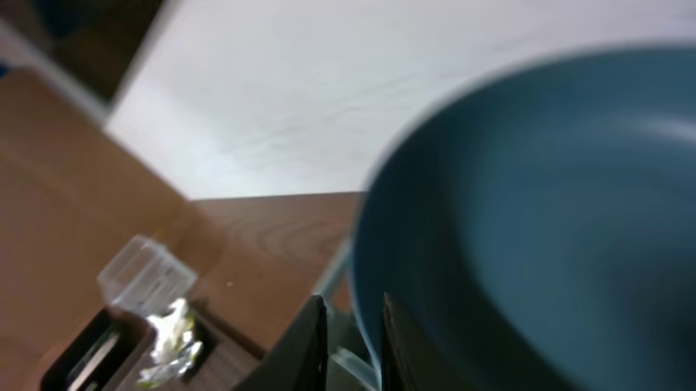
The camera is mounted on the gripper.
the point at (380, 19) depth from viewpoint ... 310 mm.
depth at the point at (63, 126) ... 1061 mm.
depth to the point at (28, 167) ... 1004 mm.
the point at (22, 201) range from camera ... 990 mm.
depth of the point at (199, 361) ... 509 mm.
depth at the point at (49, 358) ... 983 mm.
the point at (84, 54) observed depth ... 903 mm.
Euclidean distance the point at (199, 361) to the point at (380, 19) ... 506 mm.
